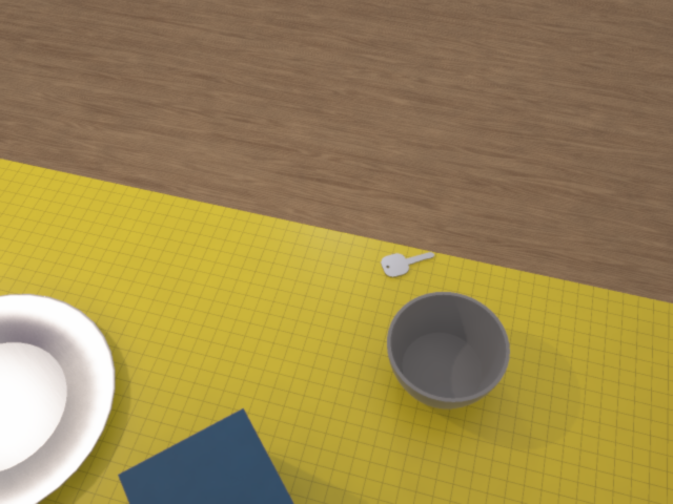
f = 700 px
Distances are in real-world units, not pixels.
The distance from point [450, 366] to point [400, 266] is 12.8 centimetres.
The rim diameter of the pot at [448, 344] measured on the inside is 10.7 centimetres.
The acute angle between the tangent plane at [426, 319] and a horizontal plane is 71 deg.
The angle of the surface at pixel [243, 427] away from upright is 90 deg.
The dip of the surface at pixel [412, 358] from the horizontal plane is 0 deg.
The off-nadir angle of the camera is 34 deg.
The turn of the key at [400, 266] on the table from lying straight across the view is 18 deg.
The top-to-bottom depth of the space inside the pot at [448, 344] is 5.2 centimetres.
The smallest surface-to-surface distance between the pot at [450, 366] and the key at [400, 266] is 6.8 centimetres.
